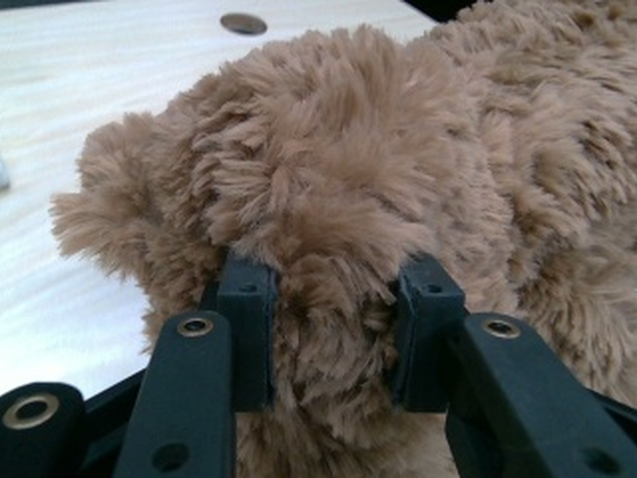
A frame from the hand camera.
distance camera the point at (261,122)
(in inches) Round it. 4 in
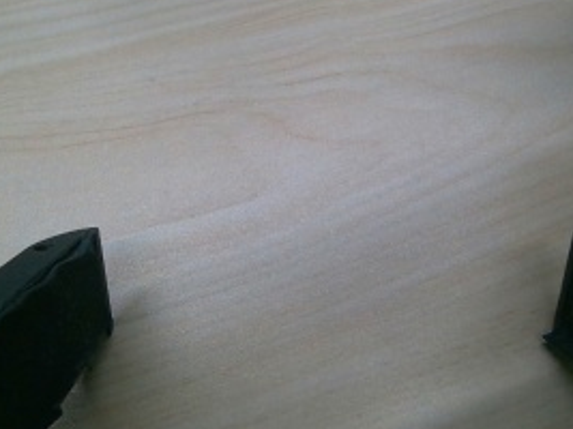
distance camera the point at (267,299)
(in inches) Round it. 4 in
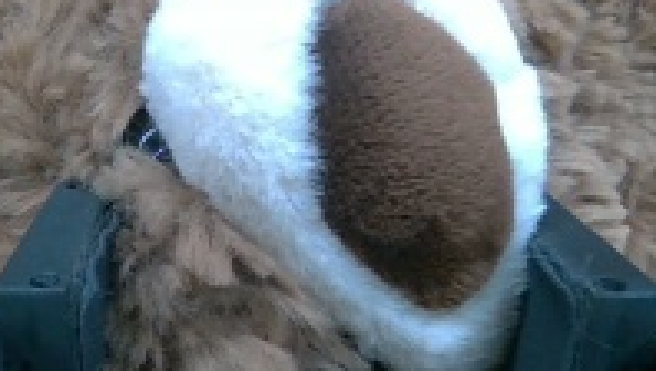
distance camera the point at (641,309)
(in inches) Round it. 3 in
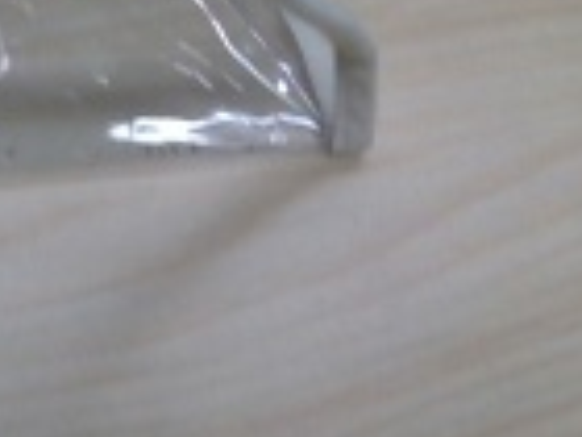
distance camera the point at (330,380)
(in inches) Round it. 8 in
